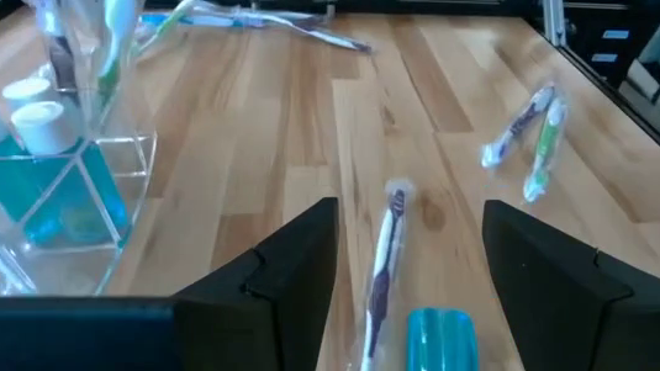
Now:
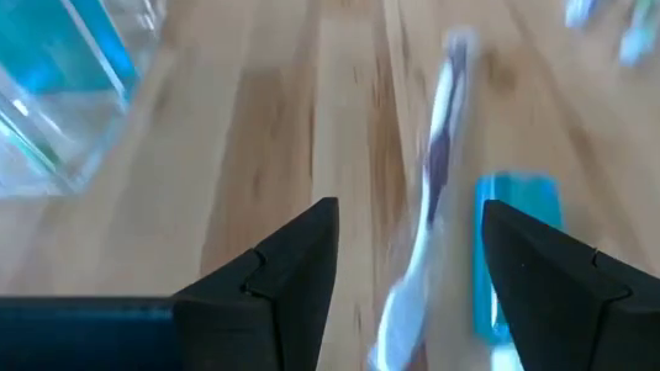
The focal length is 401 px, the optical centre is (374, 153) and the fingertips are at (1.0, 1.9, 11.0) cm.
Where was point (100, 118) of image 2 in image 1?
[97, 267]
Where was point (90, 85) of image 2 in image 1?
[90, 240]
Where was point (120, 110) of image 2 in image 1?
[115, 258]
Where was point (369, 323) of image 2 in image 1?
out of view
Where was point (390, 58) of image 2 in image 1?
[343, 202]
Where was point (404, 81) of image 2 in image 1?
[354, 222]
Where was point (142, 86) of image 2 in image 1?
[133, 234]
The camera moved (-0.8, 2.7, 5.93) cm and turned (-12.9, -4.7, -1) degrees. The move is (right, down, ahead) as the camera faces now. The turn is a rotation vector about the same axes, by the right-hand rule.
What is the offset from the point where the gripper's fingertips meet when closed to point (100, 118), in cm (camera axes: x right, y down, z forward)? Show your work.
Match in image 1: (97, 267)
Lens distortion: small
Without the rotation = (97, 267) rotated by (12.9, 4.7, 1) degrees = (150, 166)
Shift in x = 150 - 100 = 50 px
Pixels from centre = 150 - 374 = -224 px
Depth = (focal length * move right - pixels from centre * move ahead) / shift = (401 * (-0.8) - (-224) * 5.93) / 50 = (-320.8 - (-1328.32)) / 50 = 1007.52 / 50 = 20.2 cm
Right of the camera: about -14.0 cm
Down from the camera: about -1.8 cm
From the fingertips = (right, down, depth) - fingertips = (-14.0, -1.8, 20.2) - (1.0, 1.9, 11.0) = (-15.0, -3.7, 9.2) cm
If I closed now, would that point be between the fingertips? no
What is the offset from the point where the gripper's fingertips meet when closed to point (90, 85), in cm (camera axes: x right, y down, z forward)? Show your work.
Match in image 1: (90, 240)
Lens distortion: small
Without the rotation = (90, 240) rotated by (12.9, 4.7, 1) degrees = (141, 142)
Shift in y = 142 - 85 = 57 px
Pixels from centre = 142 - 153 = -11 px
Depth = (focal length * move down - pixels from centre * move ahead) / shift = (401 * 2.7 - (-11) * 5.93) / 57 = (1082.7 - (-65.23)) / 57 = 1147.93 / 57 = 20.1 cm
Right of the camera: about -14.4 cm
Down from the camera: about -3.5 cm
From the fingertips = (right, down, depth) - fingertips = (-14.4, -3.5, 20.1) - (1.0, 1.9, 11.0) = (-15.4, -5.4, 9.1) cm
If I closed now, would that point be between the fingertips? no
